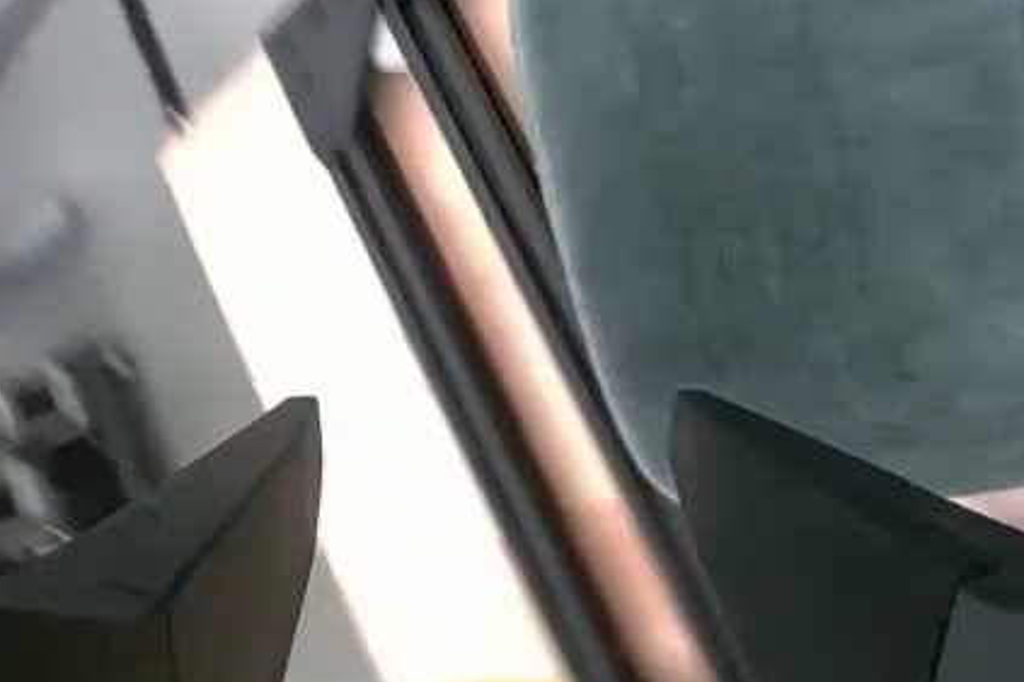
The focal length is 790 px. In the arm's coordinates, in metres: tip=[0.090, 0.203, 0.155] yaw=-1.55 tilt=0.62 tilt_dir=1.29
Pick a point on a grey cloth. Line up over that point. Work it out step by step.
Grey cloth: at (850, 25)
Where the gripper would land: (731, 276)
Gap right in the picture ~ 0.034 m
Gap up in the picture ~ 0.059 m
Picture right, in the arm's axes = (cos(yaw), sin(yaw)) = (cos(-1.55), sin(-1.55)) = (0.021, -1.000)
Picture up, in the arm's axes = (-sin(yaw), cos(yaw)) = (1.000, 0.021)
Move = gap right * picture right + gap up * picture up = 0.034 * (0.021, -1.000) + 0.059 * (1.000, 0.021) = (0.060, -0.033) m
New position = tip + move = (0.090, 0.203) + (0.060, -0.033) = (0.150, 0.170) m
Length of the move = sqrt(0.060**2 + (-0.033)**2) = 0.068 m
Lined up before moving (within 0.02 m)? 0.068 >= 0.02, so no
